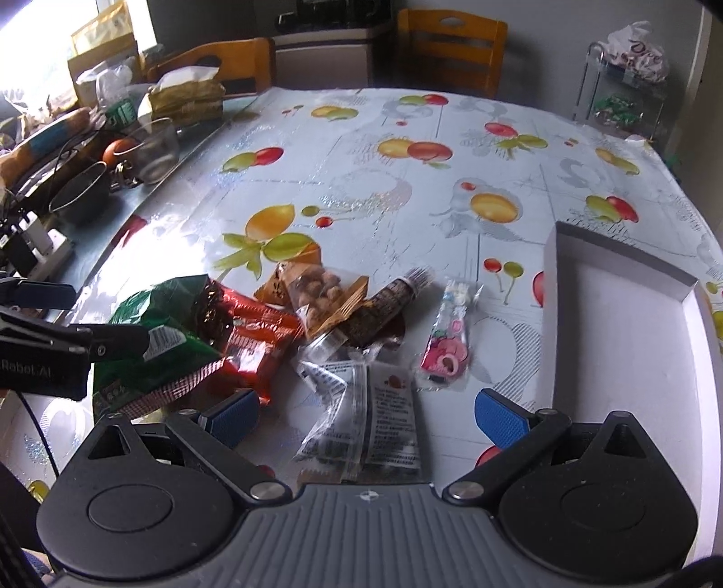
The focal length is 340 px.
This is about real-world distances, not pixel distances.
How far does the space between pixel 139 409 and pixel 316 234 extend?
9.14 inches

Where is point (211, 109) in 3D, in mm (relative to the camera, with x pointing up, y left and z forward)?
(399, 313, 526)

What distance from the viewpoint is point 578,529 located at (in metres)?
0.039

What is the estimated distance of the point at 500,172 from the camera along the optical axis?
389 millimetres

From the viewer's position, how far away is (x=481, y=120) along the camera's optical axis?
0.487 meters

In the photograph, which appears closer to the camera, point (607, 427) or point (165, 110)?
point (607, 427)

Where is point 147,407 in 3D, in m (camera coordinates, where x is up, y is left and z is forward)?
(-0.062, 0.144, 0.177)

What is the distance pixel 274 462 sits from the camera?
205 mm

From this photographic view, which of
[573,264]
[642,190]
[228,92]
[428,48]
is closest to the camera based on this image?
[573,264]

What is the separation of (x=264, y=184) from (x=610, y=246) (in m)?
0.403

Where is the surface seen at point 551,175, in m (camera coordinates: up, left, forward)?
(0.188, -0.251, 0.389)

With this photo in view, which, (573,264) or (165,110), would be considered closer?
(573,264)

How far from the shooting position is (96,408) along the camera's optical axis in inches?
6.06

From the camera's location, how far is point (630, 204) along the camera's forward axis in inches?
14.04

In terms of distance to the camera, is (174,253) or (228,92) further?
(228,92)

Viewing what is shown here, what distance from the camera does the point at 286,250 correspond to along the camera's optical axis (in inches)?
12.61

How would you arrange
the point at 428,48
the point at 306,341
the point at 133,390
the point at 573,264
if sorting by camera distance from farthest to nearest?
the point at 428,48 > the point at 573,264 > the point at 306,341 > the point at 133,390

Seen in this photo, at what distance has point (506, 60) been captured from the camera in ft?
3.396

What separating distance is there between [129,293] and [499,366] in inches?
14.59

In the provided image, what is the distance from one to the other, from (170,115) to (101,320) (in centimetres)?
42.7

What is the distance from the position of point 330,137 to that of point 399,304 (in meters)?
0.335

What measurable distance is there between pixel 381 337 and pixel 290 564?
22.0 cm

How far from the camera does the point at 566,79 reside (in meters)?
0.992
